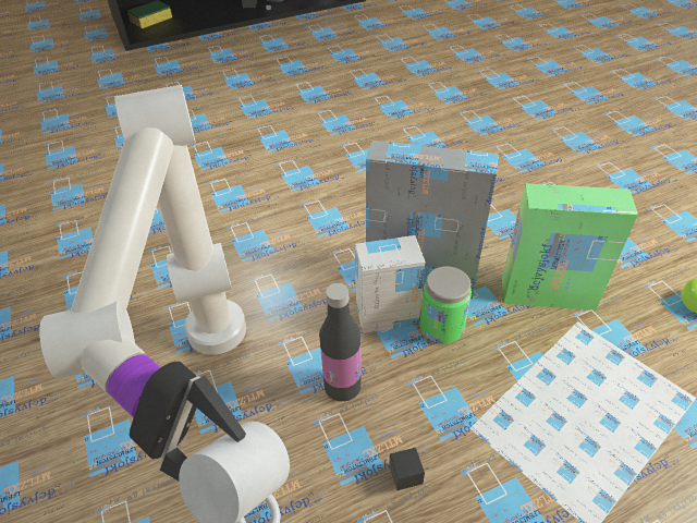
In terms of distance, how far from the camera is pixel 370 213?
0.976m

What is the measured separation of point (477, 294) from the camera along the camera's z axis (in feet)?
3.535

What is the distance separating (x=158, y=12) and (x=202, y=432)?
1.486 metres

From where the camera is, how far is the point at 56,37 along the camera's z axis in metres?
1.869

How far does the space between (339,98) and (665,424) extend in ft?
3.573

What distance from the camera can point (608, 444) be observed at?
0.869 metres

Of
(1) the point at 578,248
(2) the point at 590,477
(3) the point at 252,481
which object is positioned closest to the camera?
(3) the point at 252,481

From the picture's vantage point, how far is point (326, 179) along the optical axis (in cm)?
132.7

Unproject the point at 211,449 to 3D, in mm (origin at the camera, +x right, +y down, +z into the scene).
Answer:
(-135, 185, 577)

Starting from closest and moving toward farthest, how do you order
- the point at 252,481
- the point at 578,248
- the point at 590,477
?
the point at 252,481 → the point at 590,477 → the point at 578,248

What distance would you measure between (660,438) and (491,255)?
1.411ft

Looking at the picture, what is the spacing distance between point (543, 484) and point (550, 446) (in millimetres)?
62

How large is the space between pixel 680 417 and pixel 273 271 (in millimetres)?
726

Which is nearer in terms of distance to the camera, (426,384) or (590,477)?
(590,477)

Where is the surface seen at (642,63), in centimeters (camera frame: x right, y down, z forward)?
(83.3, -56.1, 166.1)

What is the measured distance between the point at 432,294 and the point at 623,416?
0.344m

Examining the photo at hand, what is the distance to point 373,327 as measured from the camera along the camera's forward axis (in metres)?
1.014

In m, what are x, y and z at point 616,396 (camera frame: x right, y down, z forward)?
(0.424, 0.212, 0.924)

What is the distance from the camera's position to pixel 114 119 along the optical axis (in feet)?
4.999

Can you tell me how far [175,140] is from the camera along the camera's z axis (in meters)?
0.760

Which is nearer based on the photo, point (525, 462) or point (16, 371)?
point (525, 462)

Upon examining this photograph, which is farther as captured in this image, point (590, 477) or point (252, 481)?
point (590, 477)

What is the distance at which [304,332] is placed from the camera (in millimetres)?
1026
